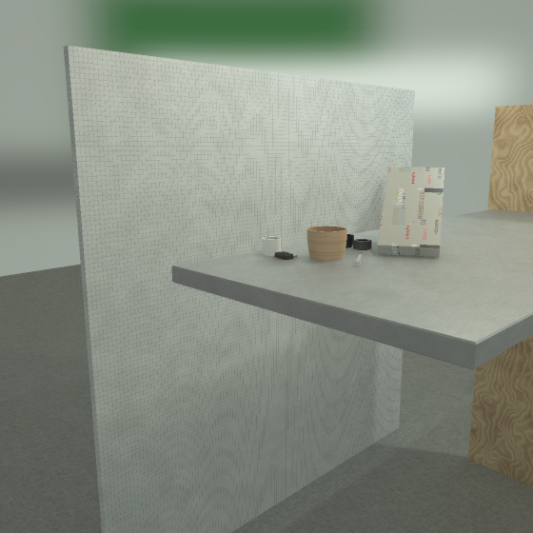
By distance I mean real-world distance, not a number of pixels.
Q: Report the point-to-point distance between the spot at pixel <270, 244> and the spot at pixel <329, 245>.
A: Roughly 4.5 in
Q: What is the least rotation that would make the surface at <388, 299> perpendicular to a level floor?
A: Roughly 90 degrees
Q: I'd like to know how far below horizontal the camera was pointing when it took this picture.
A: Roughly 12 degrees
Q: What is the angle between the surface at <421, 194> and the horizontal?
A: Roughly 39 degrees
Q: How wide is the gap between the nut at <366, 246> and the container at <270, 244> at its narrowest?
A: Roughly 5.9 in
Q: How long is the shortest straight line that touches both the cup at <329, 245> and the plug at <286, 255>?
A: Roughly 0.9 in
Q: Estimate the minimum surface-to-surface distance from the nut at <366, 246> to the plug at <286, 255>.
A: Roughly 5.8 in
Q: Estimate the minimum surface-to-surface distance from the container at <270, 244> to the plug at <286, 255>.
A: Roughly 0.4 in
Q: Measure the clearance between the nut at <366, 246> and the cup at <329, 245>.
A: Roughly 2.6 in
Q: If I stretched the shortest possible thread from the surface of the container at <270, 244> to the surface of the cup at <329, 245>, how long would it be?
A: Roughly 2.1 in
